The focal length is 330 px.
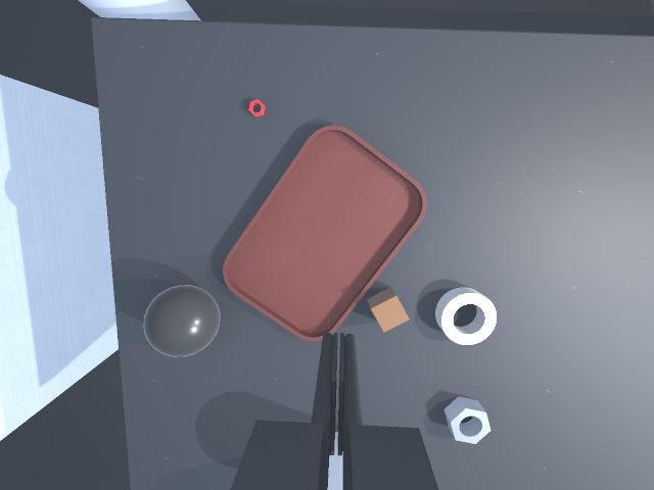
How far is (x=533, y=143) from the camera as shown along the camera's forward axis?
319mm

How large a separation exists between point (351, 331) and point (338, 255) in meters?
0.084

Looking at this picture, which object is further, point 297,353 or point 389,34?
point 297,353

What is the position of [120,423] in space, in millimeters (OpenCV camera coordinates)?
(-667, 575, 1070)

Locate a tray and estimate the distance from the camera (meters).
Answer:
[324,234], 0.332 meters

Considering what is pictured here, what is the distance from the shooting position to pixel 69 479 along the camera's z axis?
3.632ft

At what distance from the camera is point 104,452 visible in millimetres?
1089

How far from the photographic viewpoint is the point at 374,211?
328 millimetres

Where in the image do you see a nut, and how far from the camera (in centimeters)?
(254, 103), 30.9 centimeters

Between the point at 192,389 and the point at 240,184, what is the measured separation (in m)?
0.231

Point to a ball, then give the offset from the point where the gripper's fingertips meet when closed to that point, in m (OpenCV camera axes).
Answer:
[181, 321], offset (-0.129, 0.022, 0.164)

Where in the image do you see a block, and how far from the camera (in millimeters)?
(387, 309), 319 millimeters

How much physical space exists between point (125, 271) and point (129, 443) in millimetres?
203

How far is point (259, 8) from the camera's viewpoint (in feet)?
2.822

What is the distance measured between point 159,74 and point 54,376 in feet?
2.107

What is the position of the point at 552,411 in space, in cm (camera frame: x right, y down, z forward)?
(25.0, 18.6, 36.9)

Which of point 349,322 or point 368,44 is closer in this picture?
point 368,44

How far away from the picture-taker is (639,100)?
31.2 centimetres

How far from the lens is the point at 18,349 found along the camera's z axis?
1.839 feet

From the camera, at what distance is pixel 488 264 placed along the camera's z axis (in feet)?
1.115

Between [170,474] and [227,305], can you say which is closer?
[227,305]
